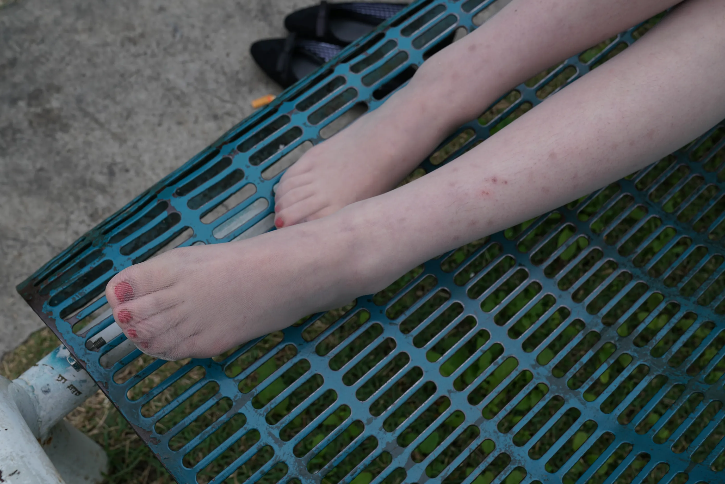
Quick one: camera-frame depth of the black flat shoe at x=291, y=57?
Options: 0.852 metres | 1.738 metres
0.852 metres
